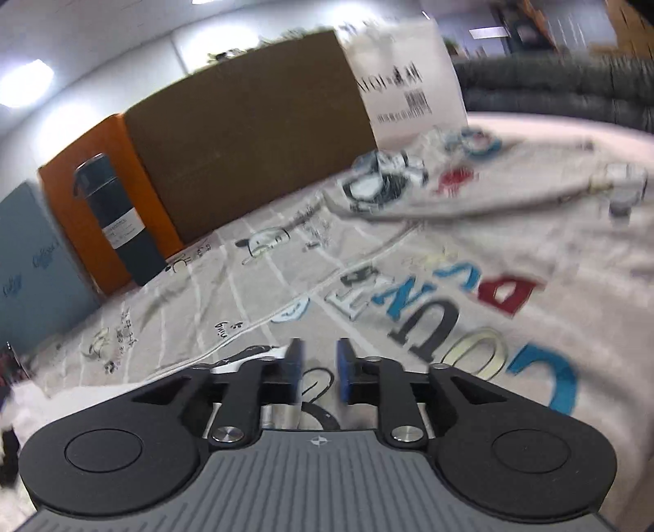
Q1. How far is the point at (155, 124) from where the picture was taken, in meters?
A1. ~0.422 meters

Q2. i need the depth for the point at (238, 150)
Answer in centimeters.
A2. ~48.7 centimeters

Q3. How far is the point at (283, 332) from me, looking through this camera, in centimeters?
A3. ~21.8 centimeters

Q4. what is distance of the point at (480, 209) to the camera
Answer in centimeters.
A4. ~23.2 centimeters

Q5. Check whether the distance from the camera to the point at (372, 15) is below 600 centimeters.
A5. yes

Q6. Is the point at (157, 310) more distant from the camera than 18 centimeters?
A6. yes

